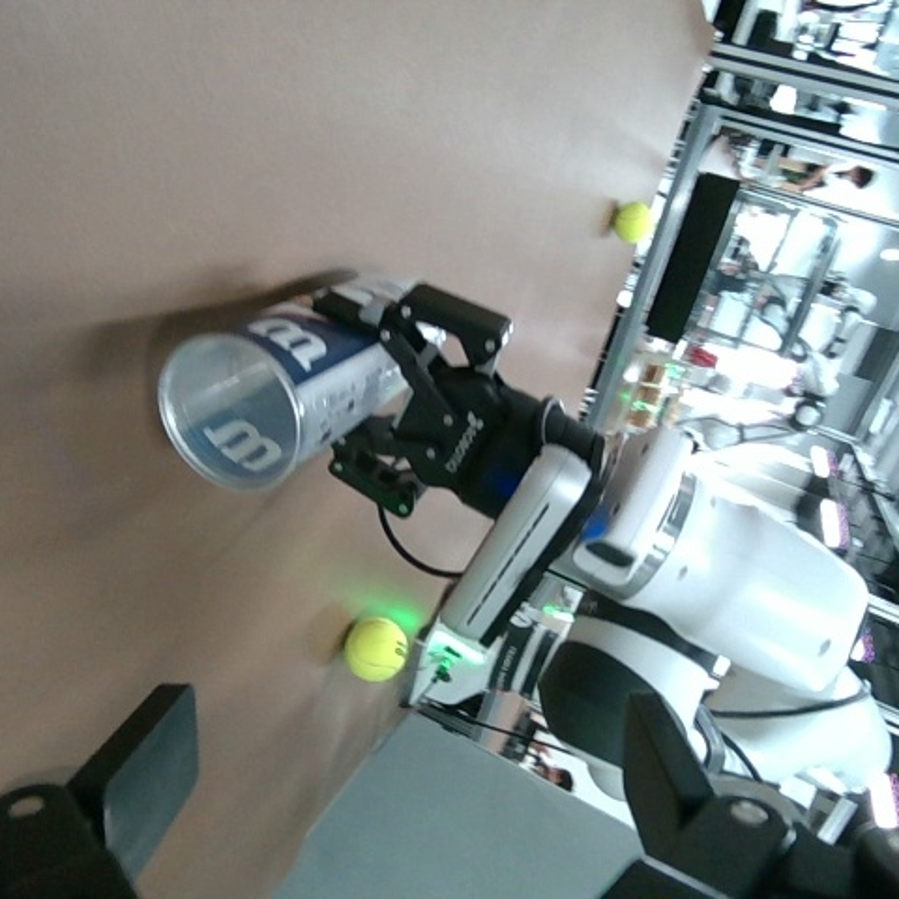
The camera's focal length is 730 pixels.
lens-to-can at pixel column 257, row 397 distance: 34.0 centimetres.
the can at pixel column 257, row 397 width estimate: 6.9 centimetres.
